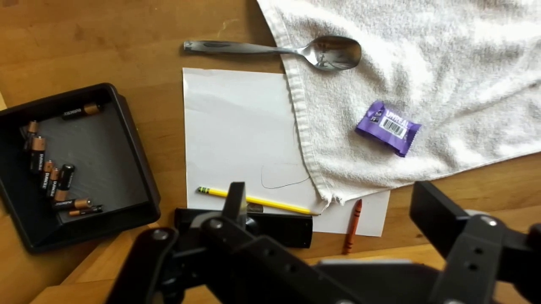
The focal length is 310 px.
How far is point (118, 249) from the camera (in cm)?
39.9
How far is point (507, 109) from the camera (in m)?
0.382
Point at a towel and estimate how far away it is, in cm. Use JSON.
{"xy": [427, 71], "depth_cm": 36.7}
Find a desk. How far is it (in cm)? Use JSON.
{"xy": [127, 50], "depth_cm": 37.4}
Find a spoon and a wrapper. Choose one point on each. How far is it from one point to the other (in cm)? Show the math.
Spoon: pixel (313, 52), depth: about 36.2 cm
Wrapper: pixel (389, 128), depth: about 37.6 cm
Offset in the image plane: about 12.8 cm
Depth offset = 37.6 - 36.2 = 1.4 cm
Total distance = sqrt(offset in the image plane^2 + depth offset^2) = sqrt(12.8^2 + 1.4^2) = 12.9 cm
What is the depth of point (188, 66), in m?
0.377
